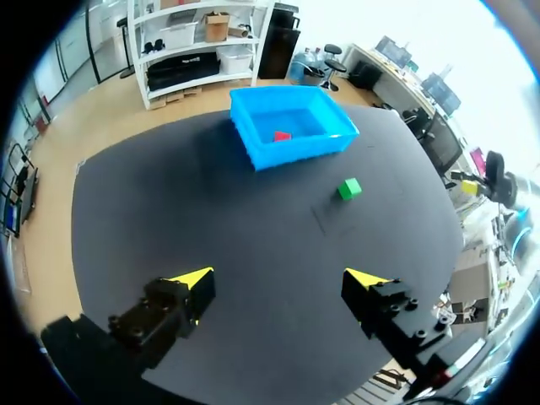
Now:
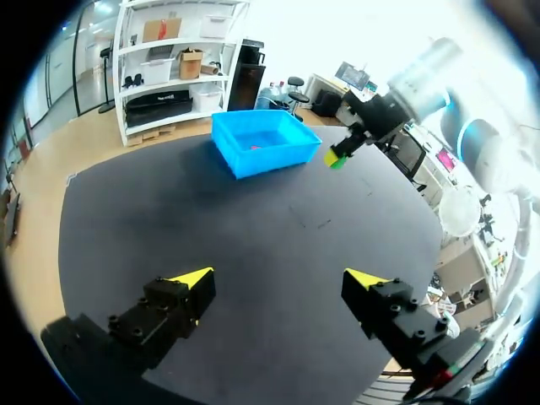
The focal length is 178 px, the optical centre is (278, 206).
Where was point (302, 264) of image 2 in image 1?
[313, 274]
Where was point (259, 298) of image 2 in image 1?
[264, 304]
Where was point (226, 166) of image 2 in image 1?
[245, 153]
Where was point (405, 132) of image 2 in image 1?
[443, 121]
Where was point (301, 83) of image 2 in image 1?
[339, 51]
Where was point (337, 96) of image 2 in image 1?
[376, 70]
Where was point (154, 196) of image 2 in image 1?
[165, 187]
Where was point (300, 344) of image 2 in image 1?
[295, 350]
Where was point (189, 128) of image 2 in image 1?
[216, 90]
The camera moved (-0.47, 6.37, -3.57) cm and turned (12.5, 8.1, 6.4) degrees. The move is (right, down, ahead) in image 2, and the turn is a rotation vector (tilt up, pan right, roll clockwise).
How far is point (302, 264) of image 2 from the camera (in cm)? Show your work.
Same point in image 1: (313, 274)
Lens distortion: small
Without the rotation = (313, 274) rotated by (-12.5, -8.1, -6.4) degrees = (300, 318)
Shift in y = 318 - 264 = 54 px
Pixels from centre = 318 - 206 = 112 px
Depth = (focal length * move down - pixels from centre * move ahead) / shift = (178 * 6.37 - 112 * (-3.57)) / 54 = (1133.86 - (-399.84)) / 54 = 1533.7 / 54 = 28.4 cm
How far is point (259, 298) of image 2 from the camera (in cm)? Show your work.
Same point in image 1: (264, 304)
Lens distortion: too large to triangulate
Depth: about 22.7 cm
